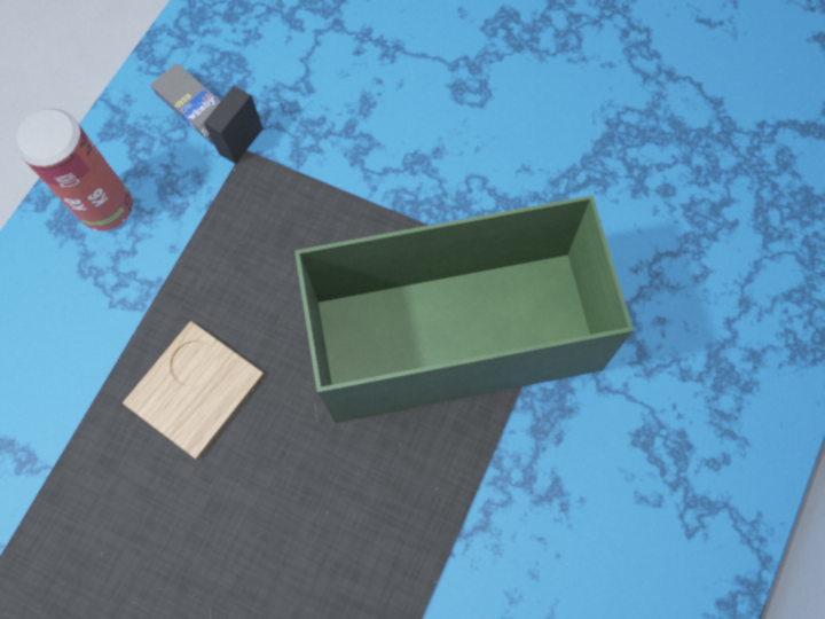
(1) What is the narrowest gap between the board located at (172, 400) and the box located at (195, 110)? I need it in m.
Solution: 0.185
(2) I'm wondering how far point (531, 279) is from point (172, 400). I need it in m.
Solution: 0.336
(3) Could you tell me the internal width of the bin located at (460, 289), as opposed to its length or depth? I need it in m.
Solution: 0.109
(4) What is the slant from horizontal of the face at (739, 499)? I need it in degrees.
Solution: 0
